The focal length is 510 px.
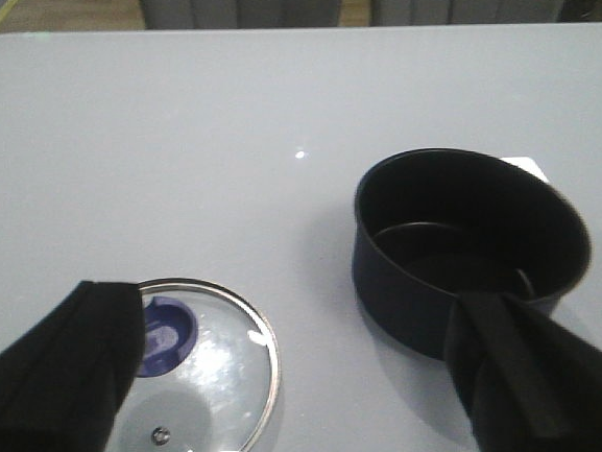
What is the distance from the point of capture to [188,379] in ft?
1.249

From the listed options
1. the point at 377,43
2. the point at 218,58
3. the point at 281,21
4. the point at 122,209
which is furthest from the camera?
the point at 281,21

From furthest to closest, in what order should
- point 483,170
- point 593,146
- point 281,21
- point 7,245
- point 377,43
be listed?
point 281,21
point 377,43
point 593,146
point 7,245
point 483,170

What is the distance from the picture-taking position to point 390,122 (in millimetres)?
640

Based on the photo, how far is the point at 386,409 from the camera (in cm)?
37.0

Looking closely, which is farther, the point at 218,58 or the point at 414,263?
the point at 218,58

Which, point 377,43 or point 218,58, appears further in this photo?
point 377,43

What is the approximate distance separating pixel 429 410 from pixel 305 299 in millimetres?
129

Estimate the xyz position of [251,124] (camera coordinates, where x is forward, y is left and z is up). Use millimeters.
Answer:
(624, 60, 125)

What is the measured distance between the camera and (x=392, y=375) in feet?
1.275

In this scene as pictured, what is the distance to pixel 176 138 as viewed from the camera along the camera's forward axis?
23.48 inches

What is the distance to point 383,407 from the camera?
14.60 inches

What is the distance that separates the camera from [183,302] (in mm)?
429

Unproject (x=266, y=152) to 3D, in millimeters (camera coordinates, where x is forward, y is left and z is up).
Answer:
(583, 40, 84)

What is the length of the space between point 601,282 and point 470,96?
32.8 cm

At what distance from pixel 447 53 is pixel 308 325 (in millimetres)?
554

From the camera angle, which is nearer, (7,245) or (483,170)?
(483,170)

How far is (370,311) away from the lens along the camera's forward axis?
41.7cm

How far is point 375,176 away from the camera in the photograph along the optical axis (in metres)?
0.427

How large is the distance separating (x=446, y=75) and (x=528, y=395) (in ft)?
2.373

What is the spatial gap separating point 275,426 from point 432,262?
202 mm

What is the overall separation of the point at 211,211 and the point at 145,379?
18.3 cm

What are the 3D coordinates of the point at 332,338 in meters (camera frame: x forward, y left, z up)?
(0.409, -0.025, -0.089)
